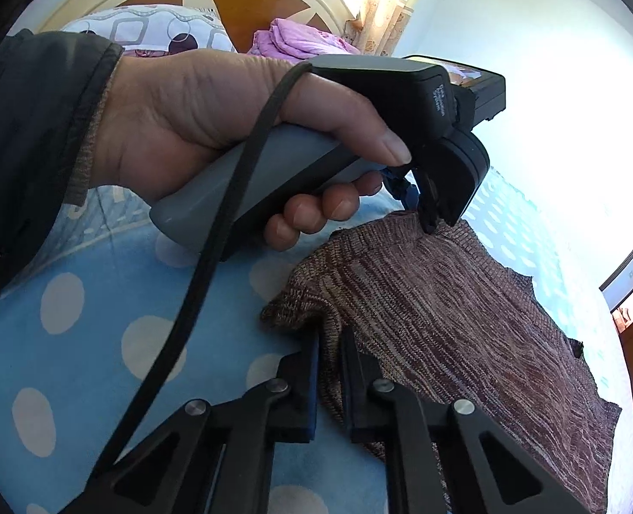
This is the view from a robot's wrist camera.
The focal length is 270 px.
<question>what is distance of the spot at pixel (332, 69) to the camera
Use inches. No need to be exact. Leave out the unit.</question>
<answer>4</answer>
<question>Okay, how far behind the spot at pixel (202, 406) does the spot at pixel (272, 328) sit? Use inches. No need to be exact. Leave out the unit.</question>
<answer>2</answer>
<question>Say the depth of the garment seen at (452, 313). Use inches. No need to be exact. Leave out the unit.</question>
<answer>6</answer>
<question>i need the depth for the spot at pixel (233, 394)
Use inches. No need to be exact. Leave out the unit.</question>
<answer>4</answer>
<question>Tell me the distance between the garment seen at (452, 313) and the spot at pixel (272, 328). Use inches. No need to be exact. Leave out the unit.</question>
<answer>4</answer>
